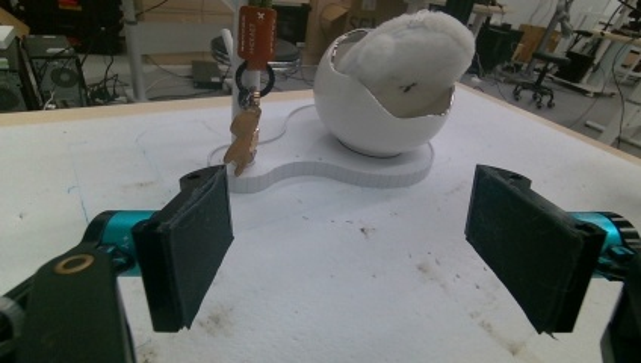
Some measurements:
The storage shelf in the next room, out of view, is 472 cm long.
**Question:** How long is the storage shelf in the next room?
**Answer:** 472 cm

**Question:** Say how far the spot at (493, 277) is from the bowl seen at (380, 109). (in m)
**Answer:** 0.155

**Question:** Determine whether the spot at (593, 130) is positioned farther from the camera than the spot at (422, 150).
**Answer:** yes

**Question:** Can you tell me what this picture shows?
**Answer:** Two dark gripper fingers reach over a smudged white tabletop toward a white base holding an eggshell-shaped bowl with a fluffy white object in it and a post with a tag and charm hanging from it, with a cluttered workspace behind.

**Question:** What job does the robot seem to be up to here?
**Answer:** Possibly picking up a tabletop item

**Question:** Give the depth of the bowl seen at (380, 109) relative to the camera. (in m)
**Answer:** 0.273

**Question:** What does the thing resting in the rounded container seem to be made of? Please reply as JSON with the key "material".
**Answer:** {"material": "fluffy white plush or faux fur"}

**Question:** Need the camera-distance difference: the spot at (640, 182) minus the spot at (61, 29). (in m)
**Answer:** -1.534

